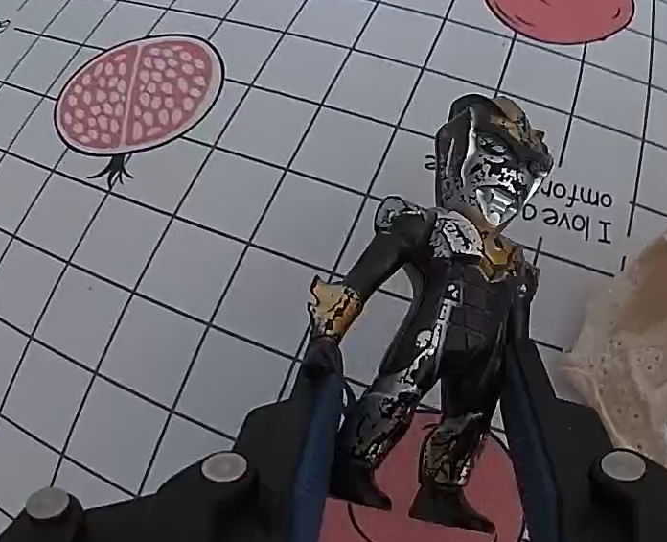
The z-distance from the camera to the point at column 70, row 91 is 219 millimetres.
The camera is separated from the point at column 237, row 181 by 196 millimetres.
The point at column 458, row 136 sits 129 millimetres from the camera.
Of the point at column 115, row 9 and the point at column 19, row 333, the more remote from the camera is the point at column 115, row 9.
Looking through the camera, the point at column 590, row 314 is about 166 millimetres away.
